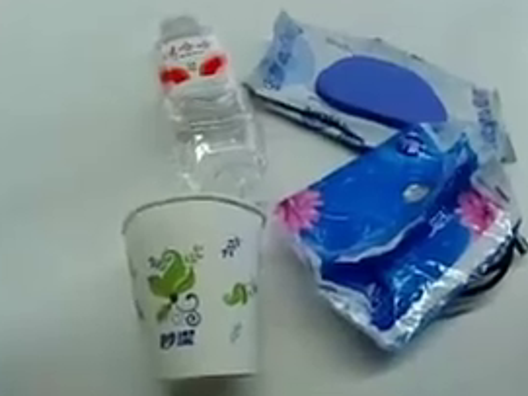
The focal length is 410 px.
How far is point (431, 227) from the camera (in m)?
0.237
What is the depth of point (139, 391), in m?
0.202
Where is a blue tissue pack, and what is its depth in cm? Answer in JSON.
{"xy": [357, 90], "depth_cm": 30.5}
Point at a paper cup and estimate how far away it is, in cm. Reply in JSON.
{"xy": [193, 246], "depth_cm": 17.6}
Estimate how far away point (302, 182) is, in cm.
27.4
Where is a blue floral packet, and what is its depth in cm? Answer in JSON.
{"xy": [414, 221], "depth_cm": 22.5}
